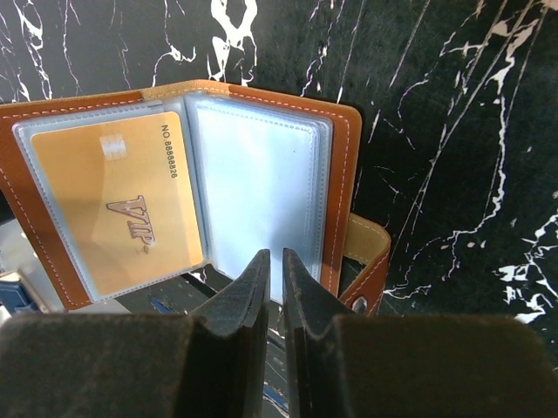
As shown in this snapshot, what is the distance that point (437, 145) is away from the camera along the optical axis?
107mm

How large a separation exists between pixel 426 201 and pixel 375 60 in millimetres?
50

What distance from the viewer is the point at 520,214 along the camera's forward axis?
0.103 m

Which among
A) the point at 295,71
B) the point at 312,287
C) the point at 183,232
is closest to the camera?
the point at 312,287

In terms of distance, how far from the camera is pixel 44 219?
0.138 m

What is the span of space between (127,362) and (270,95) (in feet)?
0.384

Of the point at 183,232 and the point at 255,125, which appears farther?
the point at 183,232

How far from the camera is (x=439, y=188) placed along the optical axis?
11.3 cm

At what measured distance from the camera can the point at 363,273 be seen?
0.125 m

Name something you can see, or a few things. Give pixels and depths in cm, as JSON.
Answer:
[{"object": "pale blue sleeve", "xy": [257, 186], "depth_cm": 14.3}, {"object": "brown card holder", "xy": [342, 174], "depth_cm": 12.4}, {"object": "gold VIP credit card", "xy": [132, 205], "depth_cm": 15.2}]

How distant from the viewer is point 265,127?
12.6 cm

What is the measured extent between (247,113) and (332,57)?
36 millimetres

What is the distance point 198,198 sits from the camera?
16.7cm

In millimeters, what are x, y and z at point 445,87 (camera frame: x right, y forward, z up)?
(48, 98, 36)

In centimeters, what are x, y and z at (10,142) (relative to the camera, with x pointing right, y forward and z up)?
(-9.4, 11.9, 2.5)

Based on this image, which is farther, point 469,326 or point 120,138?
point 120,138

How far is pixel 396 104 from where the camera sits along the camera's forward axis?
108 millimetres

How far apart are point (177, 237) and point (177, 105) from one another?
6.6 centimetres
